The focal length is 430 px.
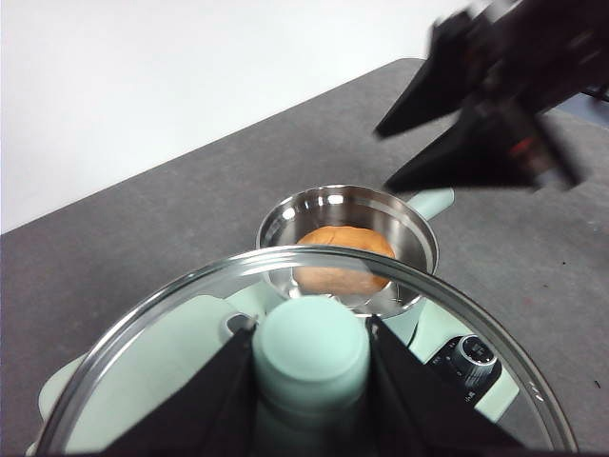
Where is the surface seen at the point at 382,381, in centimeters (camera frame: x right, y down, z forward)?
(1.4, 3.1, 8.7)

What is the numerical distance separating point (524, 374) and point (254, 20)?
2.200ft

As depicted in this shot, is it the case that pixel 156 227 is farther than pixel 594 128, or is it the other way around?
pixel 594 128

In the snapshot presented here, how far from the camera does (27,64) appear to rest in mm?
501

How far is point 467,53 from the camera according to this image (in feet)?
0.846

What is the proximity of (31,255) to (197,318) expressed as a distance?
1.621 ft

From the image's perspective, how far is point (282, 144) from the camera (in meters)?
0.736

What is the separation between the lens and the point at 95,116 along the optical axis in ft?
1.928

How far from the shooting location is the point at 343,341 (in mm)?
104

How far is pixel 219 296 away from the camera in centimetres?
17.3

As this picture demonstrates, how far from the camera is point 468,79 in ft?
0.867

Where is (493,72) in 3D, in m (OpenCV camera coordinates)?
(0.101, -0.087, 0.242)

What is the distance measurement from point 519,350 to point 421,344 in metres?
0.255

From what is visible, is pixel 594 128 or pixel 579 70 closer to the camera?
pixel 579 70

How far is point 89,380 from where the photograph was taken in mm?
141

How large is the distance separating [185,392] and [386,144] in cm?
69.6

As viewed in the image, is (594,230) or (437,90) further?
(594,230)

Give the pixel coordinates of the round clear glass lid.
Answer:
[304, 382]
